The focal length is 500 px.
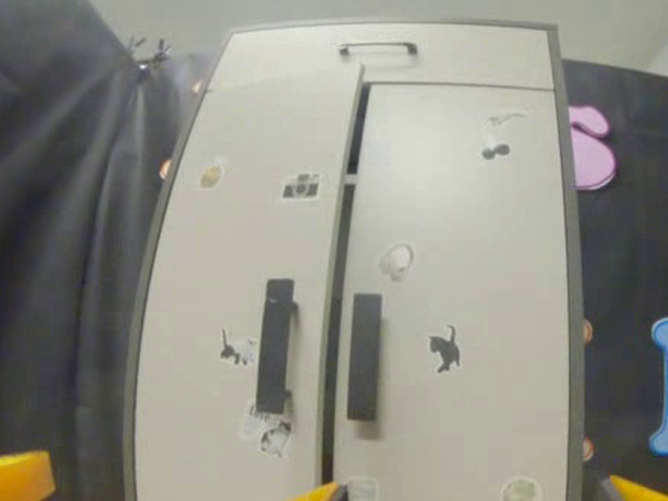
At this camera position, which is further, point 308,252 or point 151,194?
point 151,194

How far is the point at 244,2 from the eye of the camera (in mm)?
1896

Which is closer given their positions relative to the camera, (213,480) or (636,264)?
(213,480)

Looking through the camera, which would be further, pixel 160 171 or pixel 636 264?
pixel 160 171

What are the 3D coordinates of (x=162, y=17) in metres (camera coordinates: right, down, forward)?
(-0.874, -1.203, 1.935)

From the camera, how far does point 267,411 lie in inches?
17.90

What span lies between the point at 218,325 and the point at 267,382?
3.82 inches

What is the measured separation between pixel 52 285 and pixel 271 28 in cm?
64.4

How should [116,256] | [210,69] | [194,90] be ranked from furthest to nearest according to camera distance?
[194,90] > [116,256] > [210,69]

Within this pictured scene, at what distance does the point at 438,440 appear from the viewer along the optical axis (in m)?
0.437

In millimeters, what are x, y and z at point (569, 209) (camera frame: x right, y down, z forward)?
(265, -57, 505)

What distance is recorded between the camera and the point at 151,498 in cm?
46.2

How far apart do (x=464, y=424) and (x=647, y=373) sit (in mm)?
527

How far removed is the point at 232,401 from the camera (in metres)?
0.482

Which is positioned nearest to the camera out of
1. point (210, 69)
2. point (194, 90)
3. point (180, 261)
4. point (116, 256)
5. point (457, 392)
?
point (457, 392)

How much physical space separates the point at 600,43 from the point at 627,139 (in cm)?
152.5

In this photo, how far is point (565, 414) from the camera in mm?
424

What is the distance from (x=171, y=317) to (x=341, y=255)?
212mm

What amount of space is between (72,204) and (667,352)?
1.206 meters

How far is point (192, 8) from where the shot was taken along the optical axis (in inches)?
74.90

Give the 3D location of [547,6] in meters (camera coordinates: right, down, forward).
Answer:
(0.861, -1.281, 1.795)

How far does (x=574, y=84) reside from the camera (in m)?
0.958

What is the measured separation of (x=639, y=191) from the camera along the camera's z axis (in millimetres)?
836
